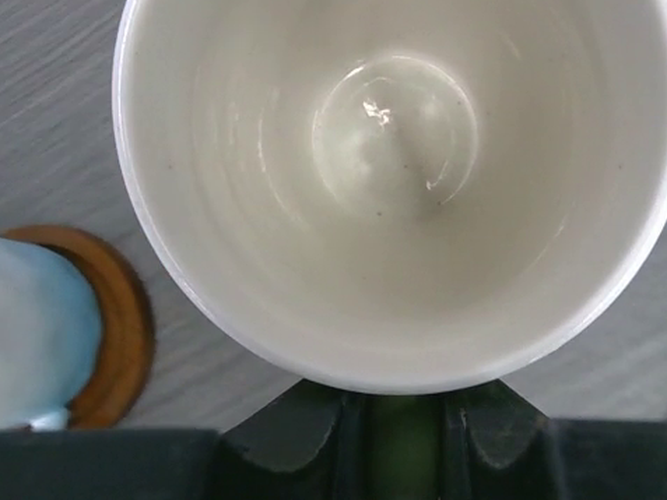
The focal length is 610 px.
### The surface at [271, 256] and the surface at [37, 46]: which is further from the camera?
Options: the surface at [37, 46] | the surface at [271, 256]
the surface at [37, 46]

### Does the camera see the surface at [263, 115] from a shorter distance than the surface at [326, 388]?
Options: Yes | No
No

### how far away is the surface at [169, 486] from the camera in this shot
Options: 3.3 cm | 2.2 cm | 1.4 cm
3.3 cm

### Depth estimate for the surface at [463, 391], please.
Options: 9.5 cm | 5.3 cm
9.5 cm

